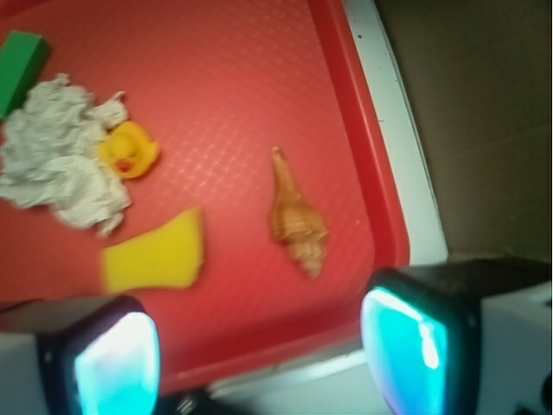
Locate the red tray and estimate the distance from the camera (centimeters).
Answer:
(259, 78), 21.5 cm
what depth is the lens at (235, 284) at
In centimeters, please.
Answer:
not in frame
